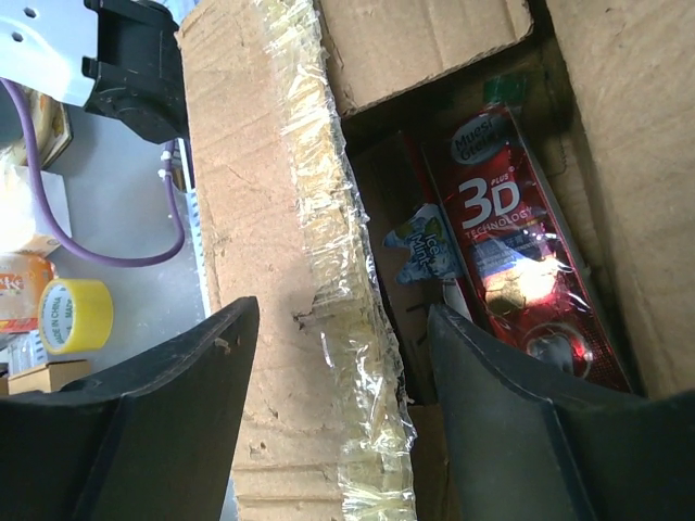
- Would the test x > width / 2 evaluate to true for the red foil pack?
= yes
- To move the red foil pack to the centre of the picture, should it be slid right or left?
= left
